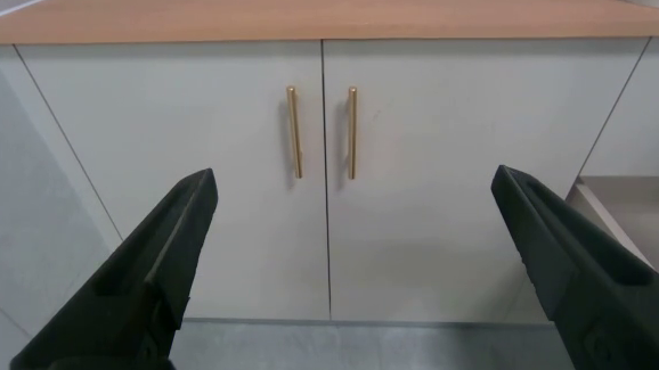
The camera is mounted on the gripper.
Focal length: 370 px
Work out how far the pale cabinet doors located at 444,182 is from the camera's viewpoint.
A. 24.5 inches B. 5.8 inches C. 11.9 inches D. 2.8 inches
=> A. 24.5 inches
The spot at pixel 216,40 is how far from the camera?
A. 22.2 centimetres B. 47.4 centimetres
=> B. 47.4 centimetres
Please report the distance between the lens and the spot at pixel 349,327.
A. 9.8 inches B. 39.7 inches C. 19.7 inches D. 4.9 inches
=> B. 39.7 inches
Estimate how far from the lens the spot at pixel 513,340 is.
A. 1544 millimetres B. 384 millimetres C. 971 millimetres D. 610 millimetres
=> C. 971 millimetres
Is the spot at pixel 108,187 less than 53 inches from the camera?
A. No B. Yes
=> B. Yes
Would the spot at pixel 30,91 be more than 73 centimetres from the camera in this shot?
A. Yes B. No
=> B. No
